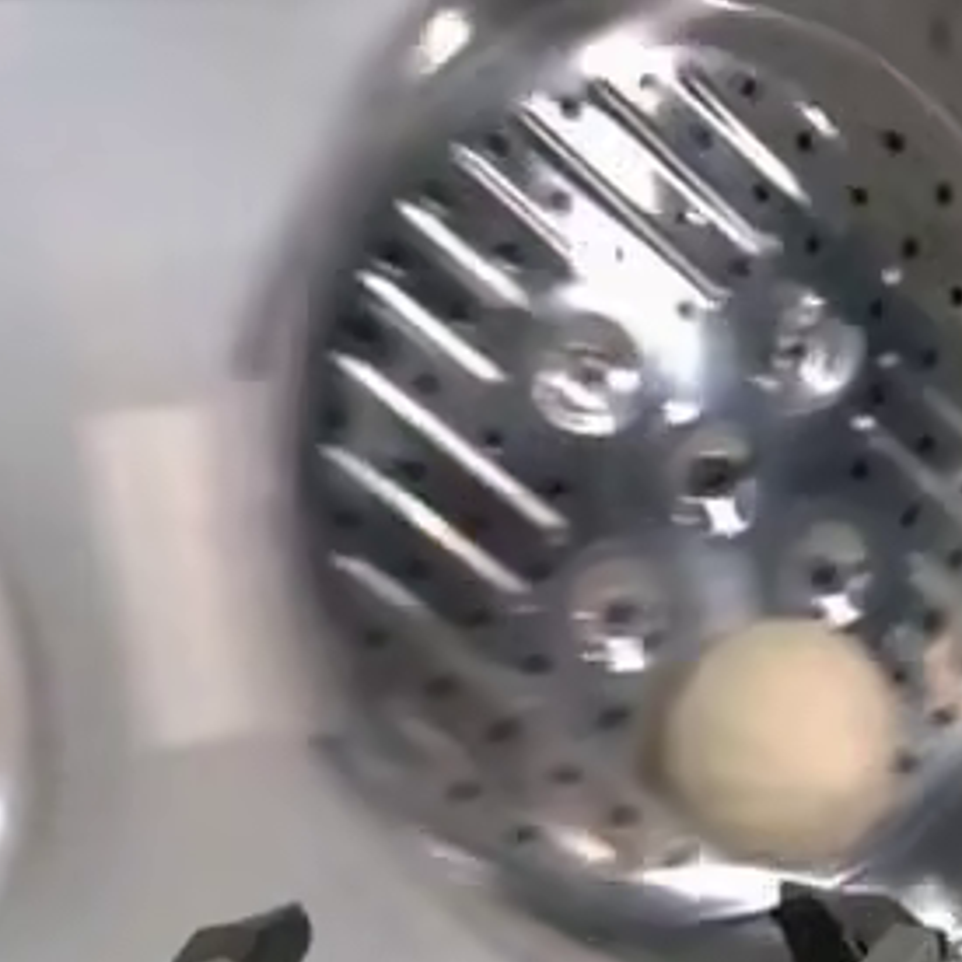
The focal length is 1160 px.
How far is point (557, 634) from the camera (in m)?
0.36
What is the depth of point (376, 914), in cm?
51.0
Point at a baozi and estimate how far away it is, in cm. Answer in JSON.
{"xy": [774, 736], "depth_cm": 34.2}
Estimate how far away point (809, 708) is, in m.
0.34
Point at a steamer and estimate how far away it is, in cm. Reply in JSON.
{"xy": [757, 309], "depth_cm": 36.7}
